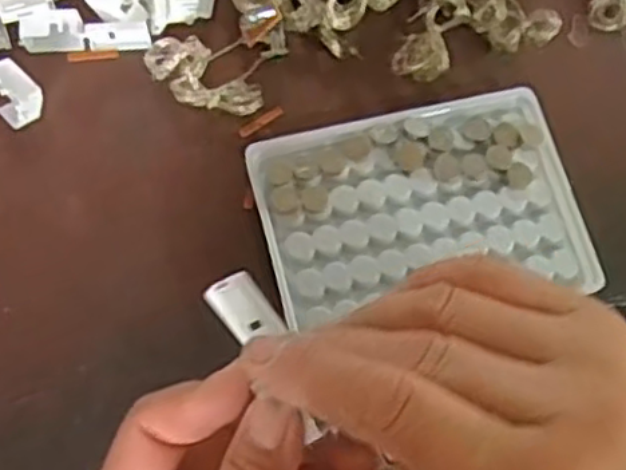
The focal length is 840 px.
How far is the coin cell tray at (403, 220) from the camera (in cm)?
35.3
